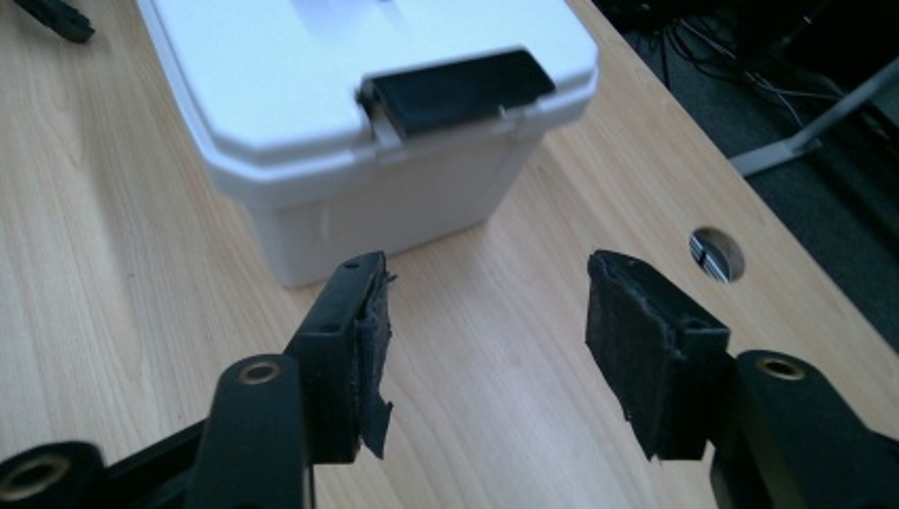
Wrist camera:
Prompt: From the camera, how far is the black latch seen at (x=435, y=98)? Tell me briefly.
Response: The camera sees the black latch seen at (x=435, y=98) at a depth of 17.4 cm.

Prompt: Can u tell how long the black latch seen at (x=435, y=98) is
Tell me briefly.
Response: The object referred to as the black latch seen at (x=435, y=98) is roughly 7.7 cm long.

